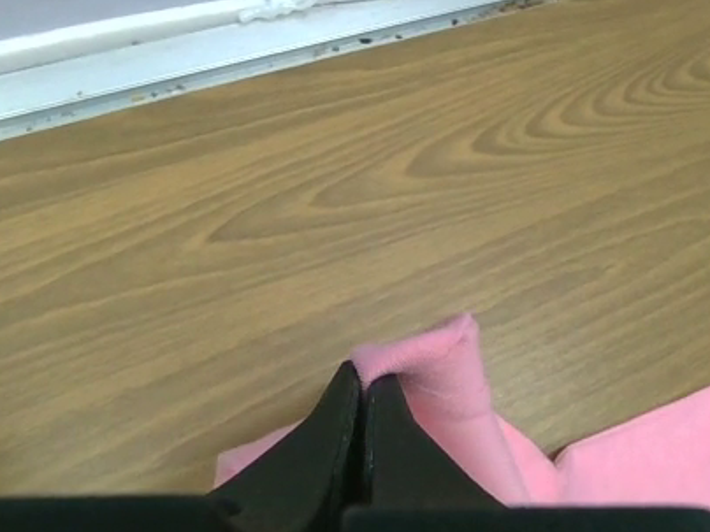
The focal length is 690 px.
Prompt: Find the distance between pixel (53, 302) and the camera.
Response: 26.2cm

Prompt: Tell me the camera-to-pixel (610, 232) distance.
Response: 31.7cm

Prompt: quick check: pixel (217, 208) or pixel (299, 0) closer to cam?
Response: pixel (217, 208)

